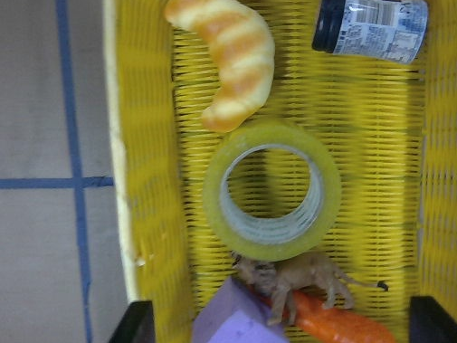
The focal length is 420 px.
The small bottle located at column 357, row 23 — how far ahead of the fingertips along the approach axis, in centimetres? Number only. 15.5
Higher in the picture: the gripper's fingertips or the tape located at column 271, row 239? the tape located at column 271, row 239
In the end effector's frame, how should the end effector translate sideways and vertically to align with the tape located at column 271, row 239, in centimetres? right 0.5, down 2.8
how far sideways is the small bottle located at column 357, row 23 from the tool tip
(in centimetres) right 6.5
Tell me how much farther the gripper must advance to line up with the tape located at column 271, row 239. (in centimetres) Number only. 17.9
